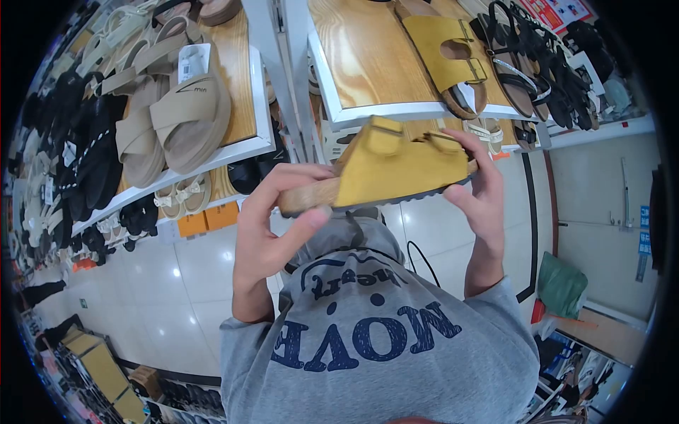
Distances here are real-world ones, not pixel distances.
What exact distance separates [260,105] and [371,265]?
318 mm

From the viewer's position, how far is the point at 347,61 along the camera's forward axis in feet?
0.744

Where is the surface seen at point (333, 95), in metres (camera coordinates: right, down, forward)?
(-0.002, -0.147, 0.226)

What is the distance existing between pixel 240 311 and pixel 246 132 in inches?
10.66

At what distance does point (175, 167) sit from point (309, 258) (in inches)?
14.14

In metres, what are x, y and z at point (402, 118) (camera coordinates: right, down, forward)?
(0.090, -0.135, 0.254)

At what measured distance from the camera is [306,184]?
0.631 feet

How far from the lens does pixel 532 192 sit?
5.223ft

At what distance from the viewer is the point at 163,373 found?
4.472 ft

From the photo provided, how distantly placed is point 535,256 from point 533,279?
27.1cm

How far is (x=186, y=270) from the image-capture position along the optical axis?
1363 millimetres

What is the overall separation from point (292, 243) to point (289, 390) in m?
0.174

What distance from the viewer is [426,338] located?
21.5 cm

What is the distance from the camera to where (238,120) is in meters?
0.220

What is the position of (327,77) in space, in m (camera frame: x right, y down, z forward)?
(-0.009, -0.176, 0.225)

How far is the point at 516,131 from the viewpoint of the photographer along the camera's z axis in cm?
65.8

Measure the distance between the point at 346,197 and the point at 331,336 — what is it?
0.182 meters

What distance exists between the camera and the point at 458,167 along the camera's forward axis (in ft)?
0.615
